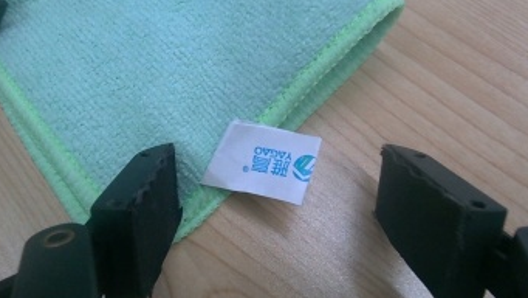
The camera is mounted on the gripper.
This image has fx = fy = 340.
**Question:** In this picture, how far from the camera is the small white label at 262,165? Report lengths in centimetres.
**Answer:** 10.4 centimetres

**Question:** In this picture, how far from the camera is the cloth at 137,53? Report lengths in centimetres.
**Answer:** 12.6 centimetres

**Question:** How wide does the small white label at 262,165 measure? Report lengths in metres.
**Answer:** 0.021 metres

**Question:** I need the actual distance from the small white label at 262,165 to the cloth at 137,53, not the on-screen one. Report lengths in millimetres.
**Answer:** 65 millimetres

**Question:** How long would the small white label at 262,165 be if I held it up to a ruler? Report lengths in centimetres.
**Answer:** 3.0 centimetres

